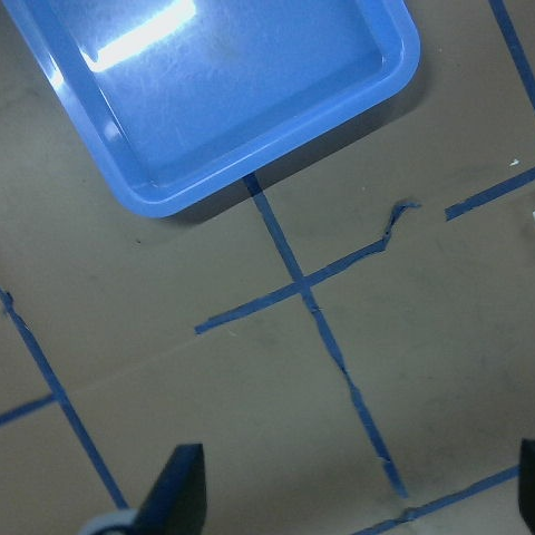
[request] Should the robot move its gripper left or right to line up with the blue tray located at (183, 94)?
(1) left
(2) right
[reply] 1
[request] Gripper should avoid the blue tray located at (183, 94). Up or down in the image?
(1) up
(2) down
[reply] 2
